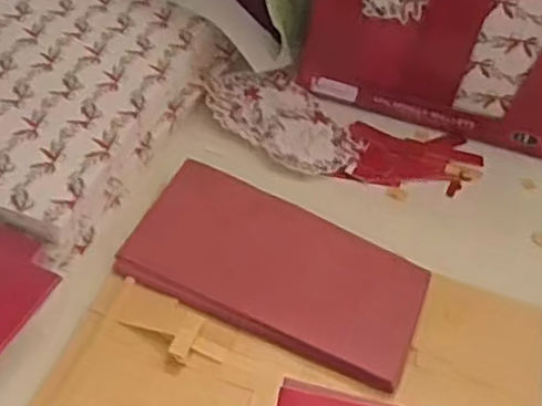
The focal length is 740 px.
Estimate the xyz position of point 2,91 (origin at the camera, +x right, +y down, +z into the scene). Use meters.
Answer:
(-0.186, -0.077, 0.493)

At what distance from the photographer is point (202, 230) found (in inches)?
18.72

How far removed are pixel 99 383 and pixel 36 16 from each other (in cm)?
30.0

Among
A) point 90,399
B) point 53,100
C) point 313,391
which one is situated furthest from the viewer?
point 53,100

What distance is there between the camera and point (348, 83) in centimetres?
57.8

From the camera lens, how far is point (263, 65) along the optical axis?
0.546 meters

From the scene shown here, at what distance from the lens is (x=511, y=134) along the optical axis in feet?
1.876

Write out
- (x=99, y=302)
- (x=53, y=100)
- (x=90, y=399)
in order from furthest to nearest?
(x=53, y=100)
(x=99, y=302)
(x=90, y=399)

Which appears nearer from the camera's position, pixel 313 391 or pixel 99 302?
pixel 313 391

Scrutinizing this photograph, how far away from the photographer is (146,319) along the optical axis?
1.428 feet

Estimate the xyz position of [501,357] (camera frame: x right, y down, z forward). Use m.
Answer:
(0.133, 0.089, 0.453)

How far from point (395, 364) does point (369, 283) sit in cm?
5.6

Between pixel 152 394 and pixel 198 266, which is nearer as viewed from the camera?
pixel 152 394

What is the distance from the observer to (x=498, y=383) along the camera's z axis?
0.440 metres

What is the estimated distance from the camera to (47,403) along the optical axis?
392 millimetres

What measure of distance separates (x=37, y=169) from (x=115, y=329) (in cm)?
11.0

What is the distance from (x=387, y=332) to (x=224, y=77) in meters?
0.242

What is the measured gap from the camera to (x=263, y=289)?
0.458 meters

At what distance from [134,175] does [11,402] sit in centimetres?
17.4

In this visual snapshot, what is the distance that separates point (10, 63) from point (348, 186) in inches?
10.12

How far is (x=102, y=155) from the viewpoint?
0.462 m

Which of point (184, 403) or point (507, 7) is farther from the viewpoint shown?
point (507, 7)

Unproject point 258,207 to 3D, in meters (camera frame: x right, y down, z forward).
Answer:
(-0.009, 0.002, 0.490)
